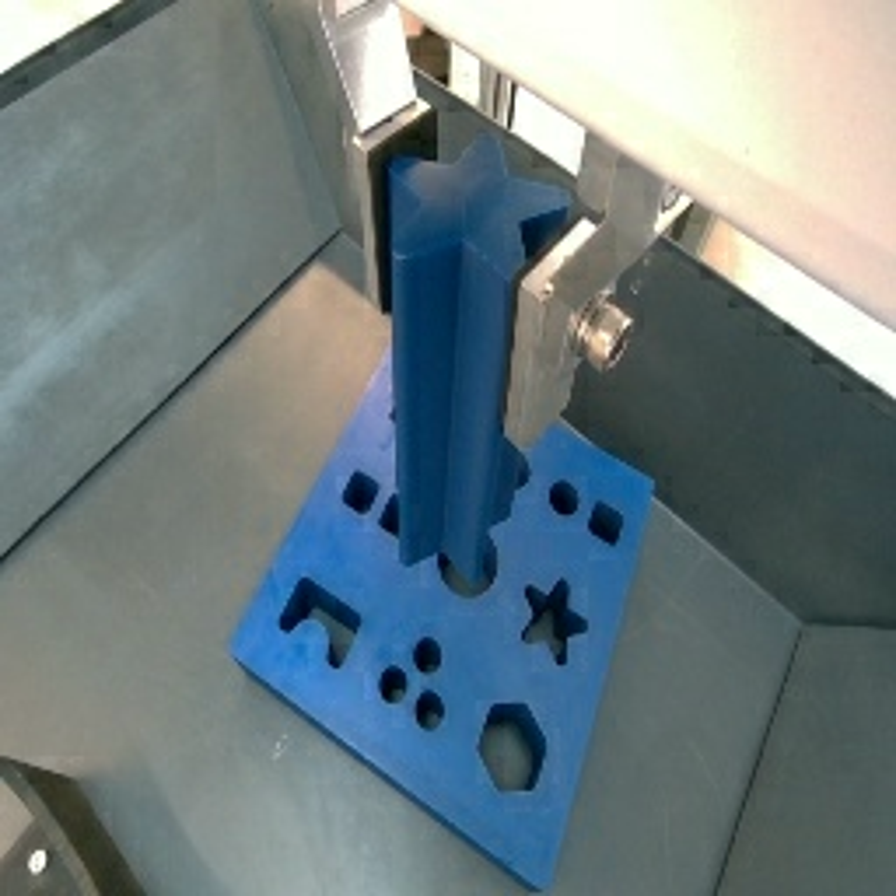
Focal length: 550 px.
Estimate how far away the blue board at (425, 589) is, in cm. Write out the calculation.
Physical size ≈ 22.8 cm
Edges: (299, 521), (603, 687)
Size in the image = √((603 − 299)² + (687 − 521)²) = 346 px
Distance from the camera = focal length × physical size / size in the image = 550 × 22.8 / 346 = 36.2 cm
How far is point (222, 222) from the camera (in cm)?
51.7
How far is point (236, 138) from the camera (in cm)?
52.2
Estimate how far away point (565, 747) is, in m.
0.343
